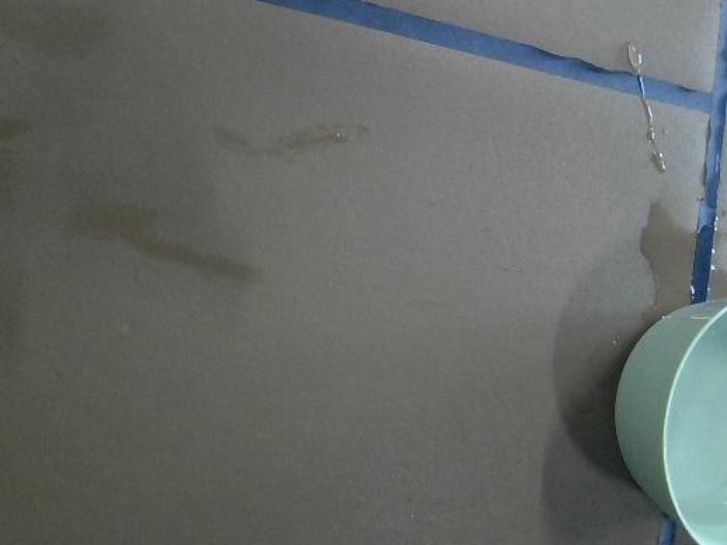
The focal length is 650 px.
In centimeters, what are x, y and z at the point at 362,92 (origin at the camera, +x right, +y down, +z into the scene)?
(0.0, -7.2, 26.0)

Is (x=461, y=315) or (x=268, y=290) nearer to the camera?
(x=268, y=290)

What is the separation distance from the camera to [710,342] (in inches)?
12.21

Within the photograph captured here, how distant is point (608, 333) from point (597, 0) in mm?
151

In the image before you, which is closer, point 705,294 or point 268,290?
point 268,290

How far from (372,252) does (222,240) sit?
6.0cm

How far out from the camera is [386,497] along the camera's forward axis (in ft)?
0.889

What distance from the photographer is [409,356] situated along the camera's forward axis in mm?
271

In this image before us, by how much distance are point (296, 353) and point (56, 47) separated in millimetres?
140

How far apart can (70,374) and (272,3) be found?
15.5 centimetres

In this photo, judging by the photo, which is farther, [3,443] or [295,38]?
[295,38]

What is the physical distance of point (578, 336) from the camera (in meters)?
0.296

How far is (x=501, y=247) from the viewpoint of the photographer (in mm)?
282

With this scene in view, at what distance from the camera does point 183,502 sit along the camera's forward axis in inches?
9.67

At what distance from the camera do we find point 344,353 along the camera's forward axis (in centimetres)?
26.2

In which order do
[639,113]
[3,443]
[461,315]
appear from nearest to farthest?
1. [3,443]
2. [461,315]
3. [639,113]

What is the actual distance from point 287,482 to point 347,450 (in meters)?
0.027

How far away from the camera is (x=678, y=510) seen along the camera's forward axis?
264mm

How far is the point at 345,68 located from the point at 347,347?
11.1 centimetres

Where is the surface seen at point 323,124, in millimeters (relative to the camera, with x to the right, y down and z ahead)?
(-16, -58, 255)

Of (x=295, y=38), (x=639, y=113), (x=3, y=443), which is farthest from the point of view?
(x=639, y=113)

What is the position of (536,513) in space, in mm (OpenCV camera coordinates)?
(77, 107, 293)

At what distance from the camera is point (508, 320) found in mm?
285
